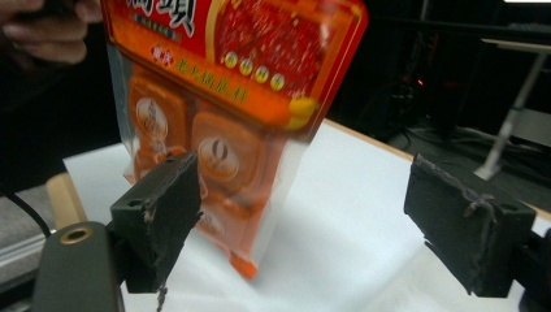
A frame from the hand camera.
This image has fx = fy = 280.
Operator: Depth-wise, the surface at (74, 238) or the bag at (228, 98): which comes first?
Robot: The surface at (74, 238).
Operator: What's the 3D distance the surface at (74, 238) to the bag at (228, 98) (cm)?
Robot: Approximately 13.3 cm.
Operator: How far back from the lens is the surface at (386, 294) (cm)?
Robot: Approximately 30.4 cm.
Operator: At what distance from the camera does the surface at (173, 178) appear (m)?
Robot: Approximately 0.080 m.
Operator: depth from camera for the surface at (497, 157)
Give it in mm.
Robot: Approximately 1534 mm.
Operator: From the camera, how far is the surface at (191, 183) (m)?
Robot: Approximately 0.091 m.
